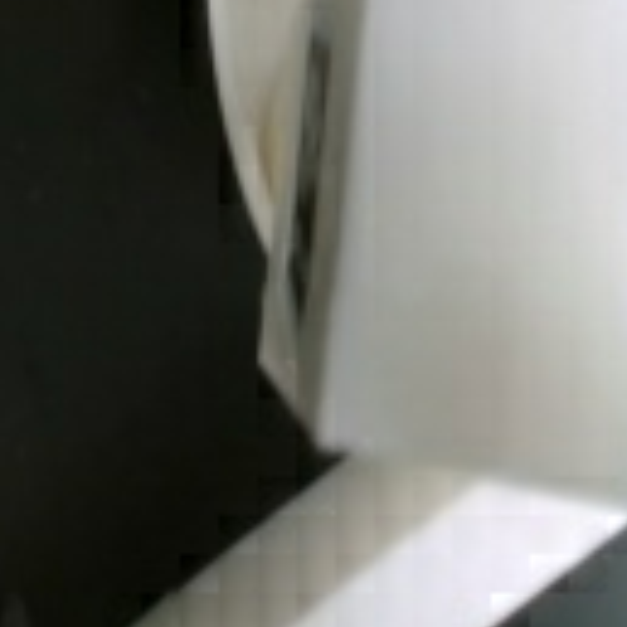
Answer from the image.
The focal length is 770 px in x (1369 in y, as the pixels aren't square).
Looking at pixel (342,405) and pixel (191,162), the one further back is pixel (191,162).
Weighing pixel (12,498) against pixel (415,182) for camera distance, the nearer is pixel (415,182).
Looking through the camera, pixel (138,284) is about 178 millimetres away.
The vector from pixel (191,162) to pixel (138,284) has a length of 21 millimetres.
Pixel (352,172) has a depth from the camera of 75 millimetres.
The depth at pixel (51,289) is 176 millimetres.
